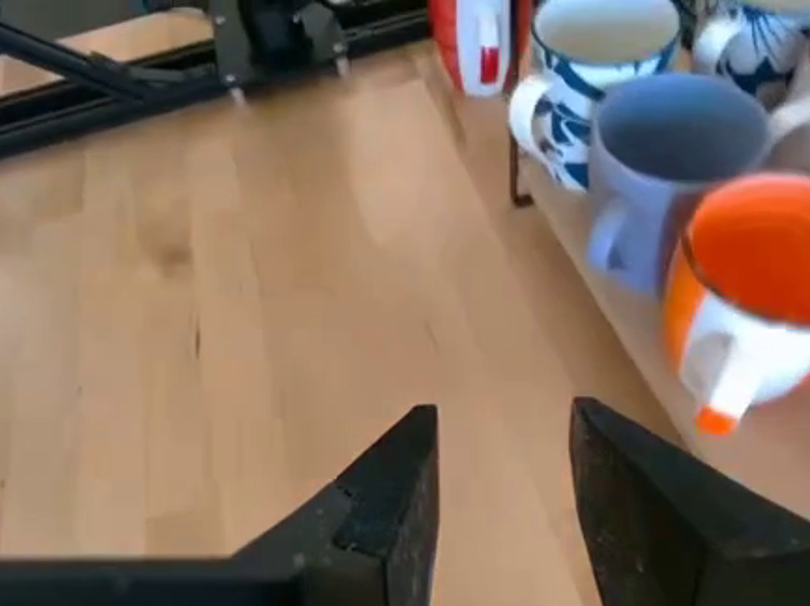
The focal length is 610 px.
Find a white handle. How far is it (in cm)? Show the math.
Position in the image: (535, 85)
Endpoints: (527, 150), (532, 76)
Apparent size = √((532 - 527)² + (150 - 76)²) = 74 px
Physical size ≈ 4.4 cm
Distance = focal length · physical size / apparent size = 610 · 4.4 / 74 = 36.3 cm
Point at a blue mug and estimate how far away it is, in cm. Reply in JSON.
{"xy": [605, 40], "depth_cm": 34.3}
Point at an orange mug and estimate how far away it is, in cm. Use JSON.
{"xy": [788, 264], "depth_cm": 28.9}
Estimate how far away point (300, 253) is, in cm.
48.3
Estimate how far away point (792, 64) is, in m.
0.359
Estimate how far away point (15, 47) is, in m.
0.522
